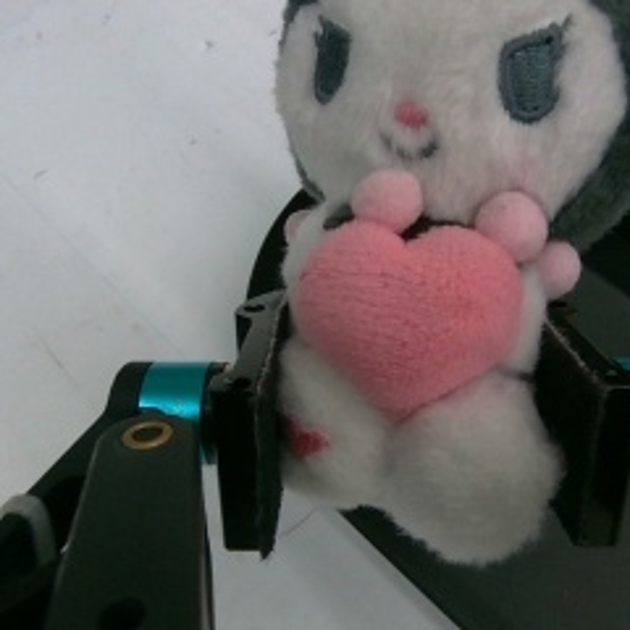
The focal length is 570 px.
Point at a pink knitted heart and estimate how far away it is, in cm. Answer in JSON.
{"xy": [405, 305], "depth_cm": 7.2}
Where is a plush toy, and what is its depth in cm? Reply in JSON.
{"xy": [481, 111], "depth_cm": 7.4}
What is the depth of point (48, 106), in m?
0.270
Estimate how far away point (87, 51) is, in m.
0.282
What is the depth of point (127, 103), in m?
0.269
